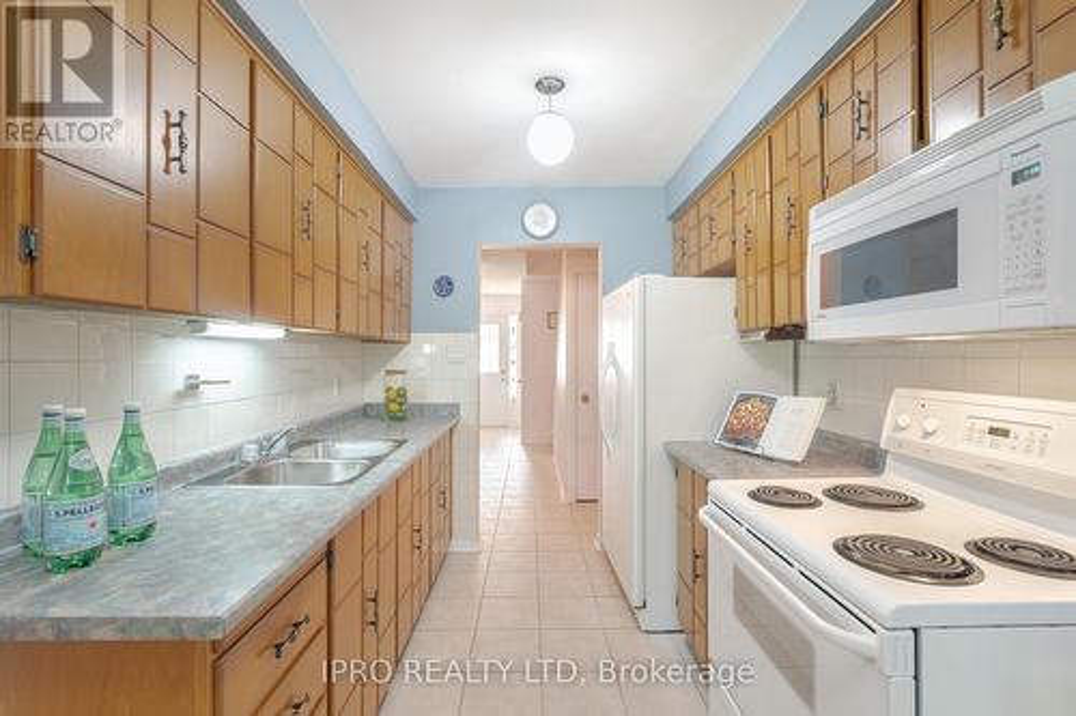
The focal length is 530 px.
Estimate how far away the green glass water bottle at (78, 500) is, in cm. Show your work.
Edge pixels: (75, 408), (74, 568)
Physical span ≈ 29.4 cm
Span in pixels = √((75 − 74)² + (568 − 408)²) = 160 px
Depth = focal length × physical span / span in pixels = 530 × 29.4 / 160 = 97.4 cm
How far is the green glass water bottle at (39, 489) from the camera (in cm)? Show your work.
Edge pixels: (52, 405), (26, 550)
Physical span ≈ 28.3 cm
Span in pixels = √((52 − 26)² + (550 − 405)²) = 147 px
Depth = focal length × physical span / span in pixels = 530 × 28.3 / 147 = 102.0 cm
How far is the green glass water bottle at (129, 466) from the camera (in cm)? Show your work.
Edge pixels: (132, 403), (131, 542)
Physical span ≈ 29.7 cm
Span in pixels = √((132 − 131)² + (542 − 403)²) = 139 px
Depth = focal length × physical span / span in pixels = 530 × 29.7 / 139 = 113.2 cm
